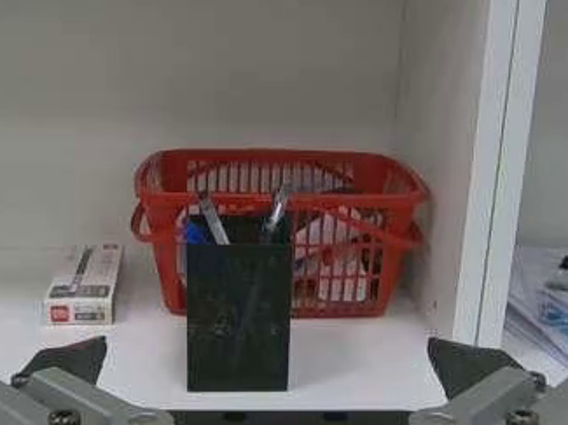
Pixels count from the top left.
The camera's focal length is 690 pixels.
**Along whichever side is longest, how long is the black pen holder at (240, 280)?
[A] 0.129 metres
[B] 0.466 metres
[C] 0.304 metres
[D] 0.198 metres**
A

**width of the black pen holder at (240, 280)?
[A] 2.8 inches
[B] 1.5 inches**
A

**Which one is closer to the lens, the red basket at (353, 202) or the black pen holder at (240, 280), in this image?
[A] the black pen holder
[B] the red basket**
A

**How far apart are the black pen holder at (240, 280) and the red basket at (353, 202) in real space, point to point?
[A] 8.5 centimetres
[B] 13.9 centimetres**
B

